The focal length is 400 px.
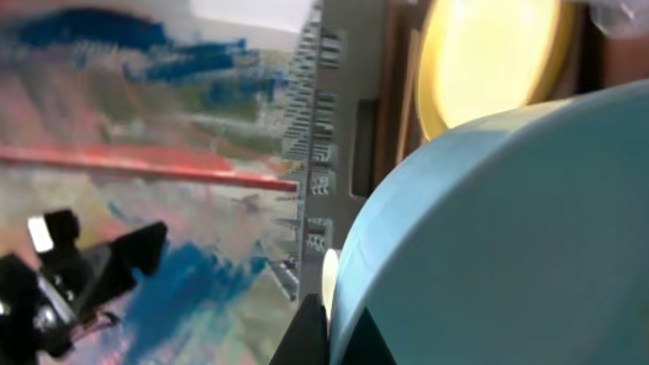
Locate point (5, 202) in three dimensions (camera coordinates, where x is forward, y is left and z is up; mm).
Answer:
(979, 787, -50)

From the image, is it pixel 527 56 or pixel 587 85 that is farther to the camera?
pixel 527 56

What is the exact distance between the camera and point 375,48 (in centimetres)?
59.9

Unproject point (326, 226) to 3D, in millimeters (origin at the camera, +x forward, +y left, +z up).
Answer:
(576, -3, -63)

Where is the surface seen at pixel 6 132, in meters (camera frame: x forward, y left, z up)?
(0.981, 0.786, 0.124)

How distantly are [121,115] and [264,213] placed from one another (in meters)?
0.452

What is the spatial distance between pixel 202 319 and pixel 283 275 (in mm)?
400

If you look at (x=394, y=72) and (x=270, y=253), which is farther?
(x=270, y=253)

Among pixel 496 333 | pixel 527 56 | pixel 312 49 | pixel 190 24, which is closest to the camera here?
pixel 496 333

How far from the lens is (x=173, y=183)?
1059mm

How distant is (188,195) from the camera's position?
1067 mm

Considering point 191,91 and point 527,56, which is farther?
point 191,91

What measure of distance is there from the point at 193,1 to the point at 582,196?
3.800ft

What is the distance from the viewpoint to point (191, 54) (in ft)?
3.514

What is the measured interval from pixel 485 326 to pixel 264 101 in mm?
1046

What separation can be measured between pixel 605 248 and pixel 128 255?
0.513 meters

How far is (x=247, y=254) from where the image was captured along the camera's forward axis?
3.610 feet

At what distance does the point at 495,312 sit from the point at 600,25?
190 mm

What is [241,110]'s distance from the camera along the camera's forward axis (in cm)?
109.7

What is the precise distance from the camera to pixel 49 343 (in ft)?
1.541

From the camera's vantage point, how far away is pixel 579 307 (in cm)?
12.1

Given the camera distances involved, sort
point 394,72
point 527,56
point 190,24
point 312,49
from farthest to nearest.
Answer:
point 190,24, point 312,49, point 394,72, point 527,56

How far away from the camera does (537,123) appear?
65mm
